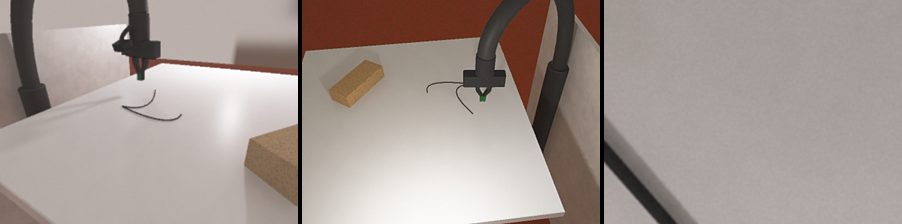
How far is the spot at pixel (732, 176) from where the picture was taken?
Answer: 16 centimetres
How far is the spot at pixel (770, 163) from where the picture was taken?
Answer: 16 centimetres
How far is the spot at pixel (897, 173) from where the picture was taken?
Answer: 15 centimetres
